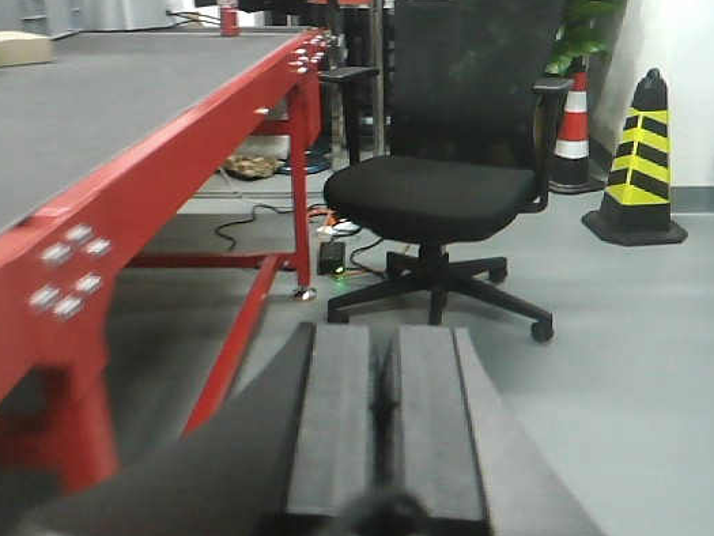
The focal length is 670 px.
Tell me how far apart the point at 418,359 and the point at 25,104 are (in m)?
1.06

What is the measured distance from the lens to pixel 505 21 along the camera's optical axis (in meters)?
1.87

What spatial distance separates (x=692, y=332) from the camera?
187.8 centimetres

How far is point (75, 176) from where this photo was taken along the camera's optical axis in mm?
701

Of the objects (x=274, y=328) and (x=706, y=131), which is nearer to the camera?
(x=274, y=328)

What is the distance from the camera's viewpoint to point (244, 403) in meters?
0.10

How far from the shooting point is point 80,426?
0.65 metres

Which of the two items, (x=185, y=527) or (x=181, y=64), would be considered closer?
(x=185, y=527)

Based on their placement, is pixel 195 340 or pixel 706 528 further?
pixel 195 340

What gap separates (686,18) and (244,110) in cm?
200.3

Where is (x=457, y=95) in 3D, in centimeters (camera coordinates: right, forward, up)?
(28.8, 193.7, 49.3)

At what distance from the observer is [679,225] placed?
2623mm

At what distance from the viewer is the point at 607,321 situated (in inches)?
77.00

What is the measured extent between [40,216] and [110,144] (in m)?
0.25

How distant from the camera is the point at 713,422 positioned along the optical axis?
5.018ft

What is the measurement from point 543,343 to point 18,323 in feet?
5.11

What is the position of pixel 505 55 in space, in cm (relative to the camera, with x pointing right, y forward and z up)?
(41.2, 187.7, 59.2)

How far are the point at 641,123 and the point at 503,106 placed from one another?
79.0 cm

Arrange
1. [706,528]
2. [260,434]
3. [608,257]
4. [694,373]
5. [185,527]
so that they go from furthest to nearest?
[608,257] > [694,373] > [706,528] > [260,434] > [185,527]

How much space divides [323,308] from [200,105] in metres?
1.14

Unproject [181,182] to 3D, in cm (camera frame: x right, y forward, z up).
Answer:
(-22.1, 86.4, 10.7)

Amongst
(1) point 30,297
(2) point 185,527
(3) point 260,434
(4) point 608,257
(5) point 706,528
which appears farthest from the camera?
(4) point 608,257

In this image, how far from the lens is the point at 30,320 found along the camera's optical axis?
517 millimetres
